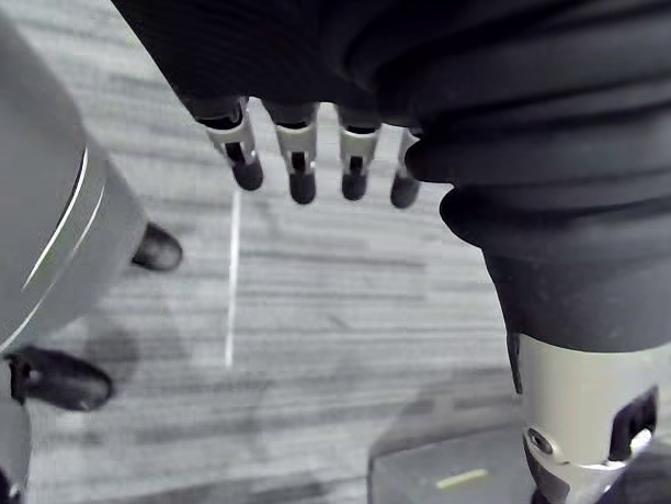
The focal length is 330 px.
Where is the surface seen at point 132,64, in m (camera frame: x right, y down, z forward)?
(-0.340, -0.314, 0.570)

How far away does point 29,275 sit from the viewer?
154mm

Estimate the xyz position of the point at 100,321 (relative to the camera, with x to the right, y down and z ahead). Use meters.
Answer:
(-0.363, 0.107, 0.521)

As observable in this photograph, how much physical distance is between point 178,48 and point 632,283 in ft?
0.37

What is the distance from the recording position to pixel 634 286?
62mm

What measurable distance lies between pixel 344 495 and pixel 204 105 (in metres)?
0.71

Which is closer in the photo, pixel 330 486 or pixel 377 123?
pixel 377 123

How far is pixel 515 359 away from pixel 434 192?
2.217 ft

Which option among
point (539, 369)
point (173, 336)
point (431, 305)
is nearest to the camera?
point (539, 369)

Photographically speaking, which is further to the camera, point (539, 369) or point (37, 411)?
point (37, 411)

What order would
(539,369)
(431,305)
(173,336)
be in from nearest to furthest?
(539,369) → (173,336) → (431,305)

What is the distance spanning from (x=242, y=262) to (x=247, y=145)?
1.541 feet

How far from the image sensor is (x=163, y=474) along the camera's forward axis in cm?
52.4

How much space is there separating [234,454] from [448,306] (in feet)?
1.64

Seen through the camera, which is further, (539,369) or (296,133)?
(296,133)

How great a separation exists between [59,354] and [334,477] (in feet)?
1.62

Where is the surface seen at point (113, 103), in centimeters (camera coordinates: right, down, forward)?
(-36.1, -24.1, 55.5)

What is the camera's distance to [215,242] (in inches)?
23.06

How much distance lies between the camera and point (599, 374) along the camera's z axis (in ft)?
0.26

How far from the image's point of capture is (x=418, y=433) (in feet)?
2.17

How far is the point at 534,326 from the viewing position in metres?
0.08

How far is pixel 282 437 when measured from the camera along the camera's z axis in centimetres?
58.4

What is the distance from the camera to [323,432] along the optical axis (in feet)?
1.99
